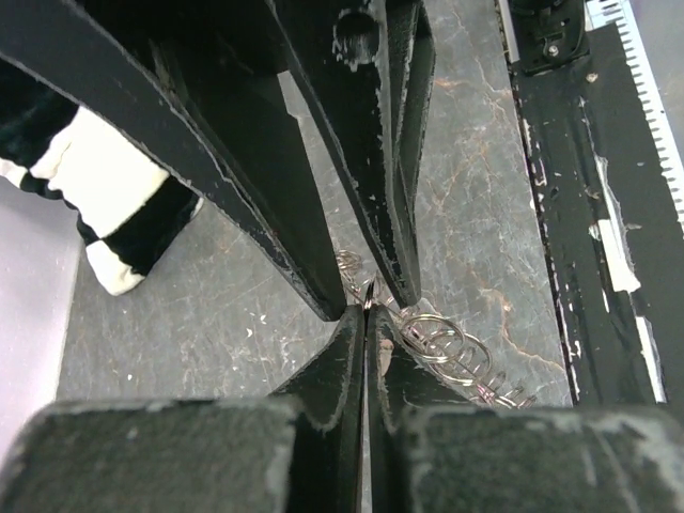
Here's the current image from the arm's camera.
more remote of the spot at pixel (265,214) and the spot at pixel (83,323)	spot at pixel (83,323)
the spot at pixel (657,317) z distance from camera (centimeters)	37.3
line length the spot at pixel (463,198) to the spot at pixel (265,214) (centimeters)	41.5
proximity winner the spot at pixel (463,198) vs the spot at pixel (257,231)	spot at pixel (257,231)
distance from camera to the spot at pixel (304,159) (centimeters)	13.6
